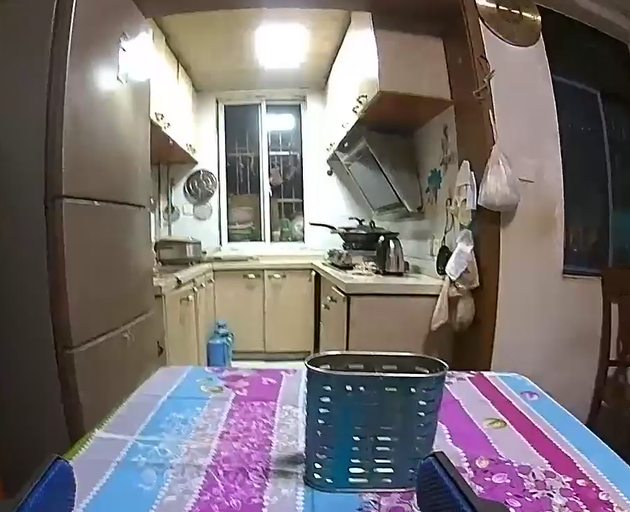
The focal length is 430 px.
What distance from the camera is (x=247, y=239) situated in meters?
3.776

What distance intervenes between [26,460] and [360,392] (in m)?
0.962

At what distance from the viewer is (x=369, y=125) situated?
95.65 inches

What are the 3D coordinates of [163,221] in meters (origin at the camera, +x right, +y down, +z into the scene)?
(-1.271, -0.318, 3.471)

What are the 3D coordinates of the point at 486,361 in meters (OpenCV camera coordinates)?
(0.735, 0.409, 1.658)

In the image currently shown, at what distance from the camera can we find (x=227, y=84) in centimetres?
344.4

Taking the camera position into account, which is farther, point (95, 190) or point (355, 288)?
point (355, 288)

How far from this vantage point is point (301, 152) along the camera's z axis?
3825 millimetres

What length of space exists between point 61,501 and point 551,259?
192.3 centimetres

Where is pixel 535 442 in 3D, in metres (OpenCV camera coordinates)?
(0.336, 0.251, 0.522)

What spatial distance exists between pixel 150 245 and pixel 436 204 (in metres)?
1.524

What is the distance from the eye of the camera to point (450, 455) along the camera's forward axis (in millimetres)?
496

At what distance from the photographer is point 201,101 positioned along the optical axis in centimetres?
361.3

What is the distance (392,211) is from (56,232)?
7.492ft

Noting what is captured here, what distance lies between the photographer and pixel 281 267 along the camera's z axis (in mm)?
3291

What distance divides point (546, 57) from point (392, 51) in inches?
29.15

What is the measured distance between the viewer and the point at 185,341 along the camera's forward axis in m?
2.138

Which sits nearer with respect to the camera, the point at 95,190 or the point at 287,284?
the point at 95,190

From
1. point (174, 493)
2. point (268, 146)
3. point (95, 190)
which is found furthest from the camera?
point (268, 146)

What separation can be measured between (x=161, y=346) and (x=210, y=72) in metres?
2.371

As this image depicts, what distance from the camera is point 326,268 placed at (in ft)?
8.764

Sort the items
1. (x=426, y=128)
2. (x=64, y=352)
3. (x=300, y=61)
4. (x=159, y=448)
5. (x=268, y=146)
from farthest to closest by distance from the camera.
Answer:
(x=268, y=146), (x=300, y=61), (x=426, y=128), (x=64, y=352), (x=159, y=448)

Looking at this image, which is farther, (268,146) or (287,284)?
(268,146)
